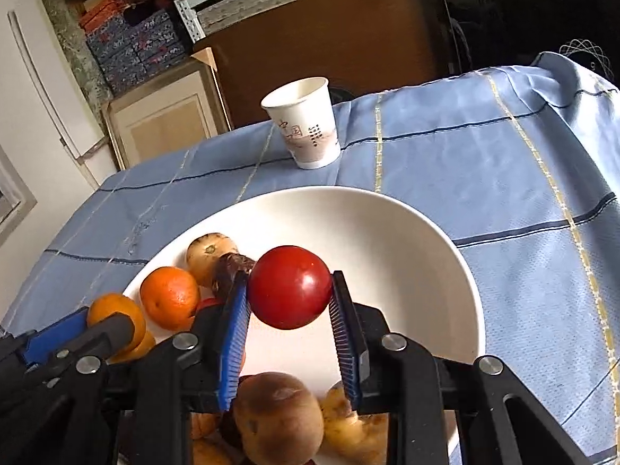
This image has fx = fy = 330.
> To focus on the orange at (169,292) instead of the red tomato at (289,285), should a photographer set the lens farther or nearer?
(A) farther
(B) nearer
A
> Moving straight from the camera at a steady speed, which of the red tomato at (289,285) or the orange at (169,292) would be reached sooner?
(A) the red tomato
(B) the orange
A
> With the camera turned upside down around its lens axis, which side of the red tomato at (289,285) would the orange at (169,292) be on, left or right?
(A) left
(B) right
B
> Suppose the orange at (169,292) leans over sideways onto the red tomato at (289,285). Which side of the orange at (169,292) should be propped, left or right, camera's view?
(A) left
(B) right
B
